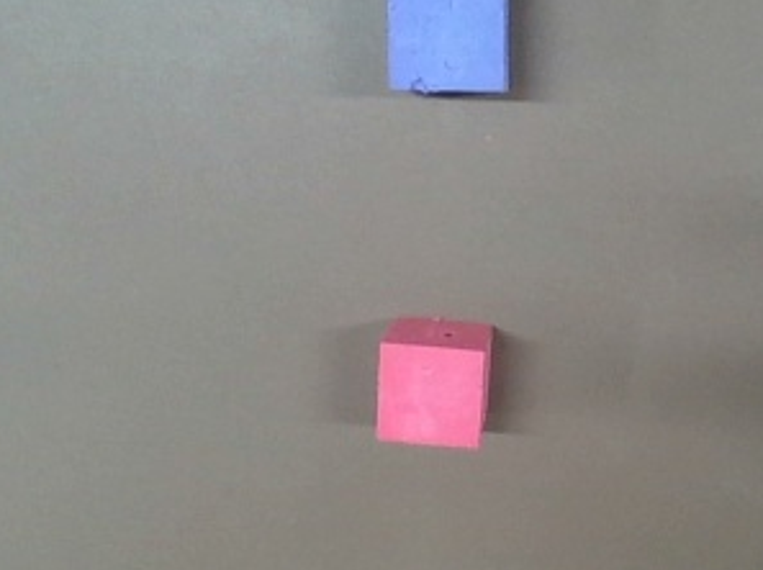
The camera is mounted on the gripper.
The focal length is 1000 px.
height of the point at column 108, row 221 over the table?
It's 0.0 cm up.
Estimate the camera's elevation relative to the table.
The camera is at 60.0 cm.
